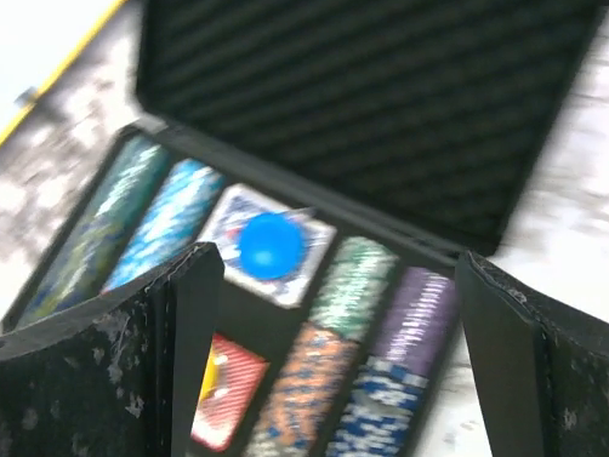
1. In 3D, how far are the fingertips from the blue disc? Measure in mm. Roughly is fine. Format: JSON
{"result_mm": 201}
